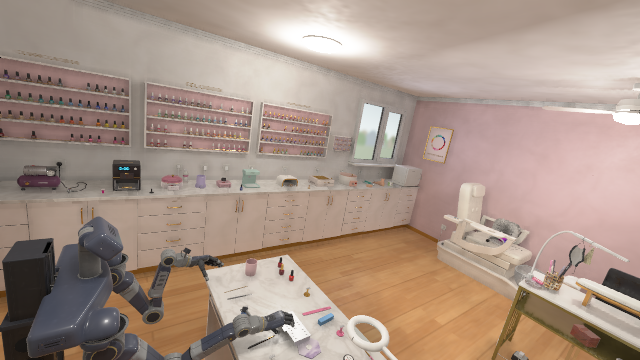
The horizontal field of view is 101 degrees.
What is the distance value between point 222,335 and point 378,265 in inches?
112.72

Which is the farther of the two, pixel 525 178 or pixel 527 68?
pixel 525 178

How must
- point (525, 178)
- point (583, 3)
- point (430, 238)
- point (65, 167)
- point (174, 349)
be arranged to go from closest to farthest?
point (583, 3)
point (174, 349)
point (65, 167)
point (525, 178)
point (430, 238)

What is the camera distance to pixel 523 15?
4.452 feet

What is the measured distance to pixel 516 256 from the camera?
3.29 metres

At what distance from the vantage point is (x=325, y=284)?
300.7 centimetres

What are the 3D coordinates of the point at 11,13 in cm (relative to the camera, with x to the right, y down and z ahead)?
(-237.6, -128.2, 204.1)

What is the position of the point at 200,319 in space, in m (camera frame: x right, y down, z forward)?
(-1.015, 1.185, 2.251)

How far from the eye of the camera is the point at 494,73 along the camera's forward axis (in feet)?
8.29

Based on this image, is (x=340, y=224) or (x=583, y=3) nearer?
(x=583, y=3)

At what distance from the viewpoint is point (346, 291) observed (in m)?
2.94

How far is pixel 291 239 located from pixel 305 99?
6.351ft

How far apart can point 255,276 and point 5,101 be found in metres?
2.51

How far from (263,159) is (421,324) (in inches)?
103.77

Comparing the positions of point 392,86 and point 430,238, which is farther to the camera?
point 430,238

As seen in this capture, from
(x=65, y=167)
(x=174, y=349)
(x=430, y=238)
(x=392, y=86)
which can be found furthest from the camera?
(x=430, y=238)

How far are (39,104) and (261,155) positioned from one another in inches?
81.54

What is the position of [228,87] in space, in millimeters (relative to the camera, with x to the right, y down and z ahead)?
(-1061, -1073, 3073)

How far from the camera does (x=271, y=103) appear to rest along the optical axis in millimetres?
3420

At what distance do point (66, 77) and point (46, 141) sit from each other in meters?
0.58

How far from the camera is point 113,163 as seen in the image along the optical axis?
7.893 feet

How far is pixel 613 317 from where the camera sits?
1.90 meters

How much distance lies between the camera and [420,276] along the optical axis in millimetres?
3510
